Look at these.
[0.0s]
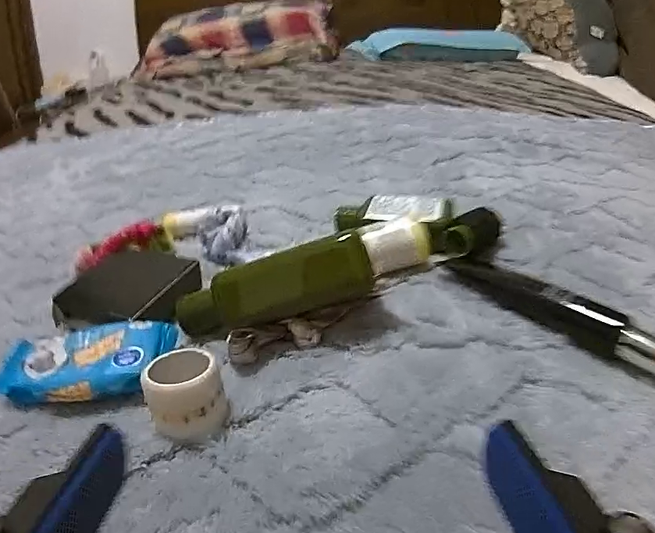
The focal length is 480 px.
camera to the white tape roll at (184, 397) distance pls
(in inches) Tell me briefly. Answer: 7.0 inches.
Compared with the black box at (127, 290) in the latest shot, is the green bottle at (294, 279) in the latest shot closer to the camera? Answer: Yep.
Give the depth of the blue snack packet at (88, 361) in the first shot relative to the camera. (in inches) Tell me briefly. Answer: 8.4 inches or so.
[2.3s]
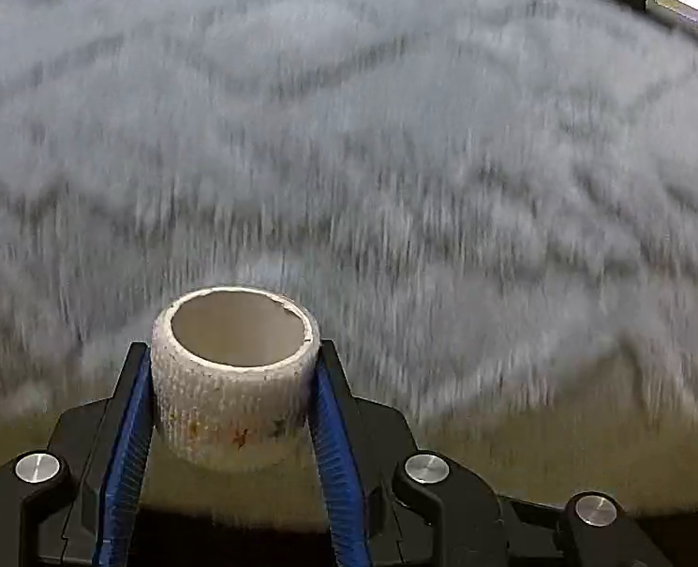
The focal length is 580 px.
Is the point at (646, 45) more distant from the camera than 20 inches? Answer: Nope.
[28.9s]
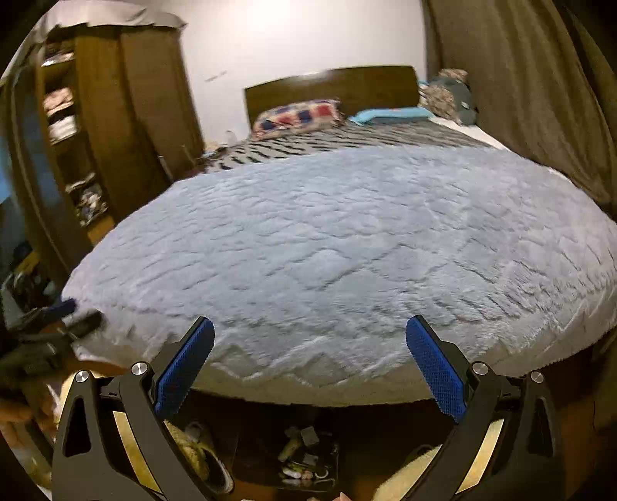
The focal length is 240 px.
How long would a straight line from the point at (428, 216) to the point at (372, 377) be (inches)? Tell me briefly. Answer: 9.3 inches or so.
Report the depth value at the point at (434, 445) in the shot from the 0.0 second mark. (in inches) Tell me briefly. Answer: Roughly 7.1 inches from the viewpoint.
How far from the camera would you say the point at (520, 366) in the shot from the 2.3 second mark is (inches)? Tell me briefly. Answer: Around 5.9 inches.
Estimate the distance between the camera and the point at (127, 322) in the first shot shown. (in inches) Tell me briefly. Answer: 9.6 inches or so.
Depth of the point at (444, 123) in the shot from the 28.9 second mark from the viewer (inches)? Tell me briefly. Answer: 47.5 inches or so.
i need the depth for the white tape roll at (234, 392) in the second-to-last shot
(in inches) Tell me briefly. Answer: Depth: 3.9 inches.
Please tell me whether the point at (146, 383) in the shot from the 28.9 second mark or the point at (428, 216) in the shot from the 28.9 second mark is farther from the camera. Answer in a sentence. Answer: The point at (428, 216) in the shot from the 28.9 second mark is deeper.
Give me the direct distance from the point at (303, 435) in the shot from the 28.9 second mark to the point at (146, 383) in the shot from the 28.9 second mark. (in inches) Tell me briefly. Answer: It comes to 22.9 inches.
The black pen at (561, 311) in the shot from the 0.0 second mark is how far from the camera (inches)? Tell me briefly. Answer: Estimated at 8.8 inches.
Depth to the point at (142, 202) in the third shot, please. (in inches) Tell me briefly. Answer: About 53.7 inches from the camera.
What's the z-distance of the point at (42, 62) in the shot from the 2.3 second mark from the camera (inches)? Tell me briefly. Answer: Approximately 6.7 inches.
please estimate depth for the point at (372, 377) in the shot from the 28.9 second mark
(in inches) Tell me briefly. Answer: Around 8.5 inches.
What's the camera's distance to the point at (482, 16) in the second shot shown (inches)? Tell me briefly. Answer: Somewhere near 7.4 inches.
